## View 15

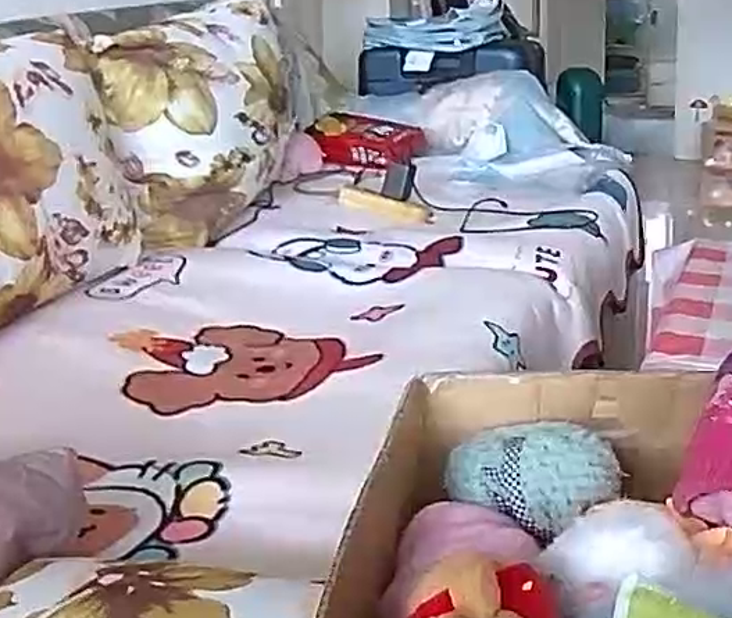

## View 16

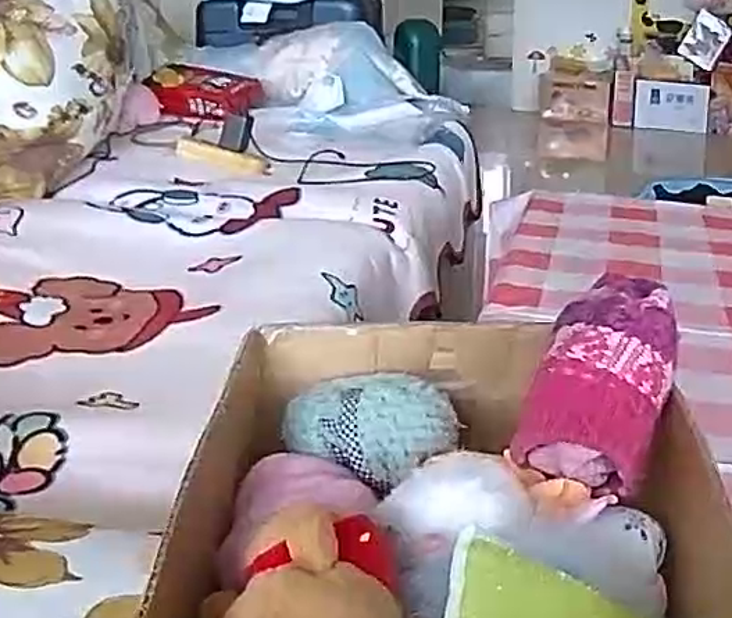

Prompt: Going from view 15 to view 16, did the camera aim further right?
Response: yes

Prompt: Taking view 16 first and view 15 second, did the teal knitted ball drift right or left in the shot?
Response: right

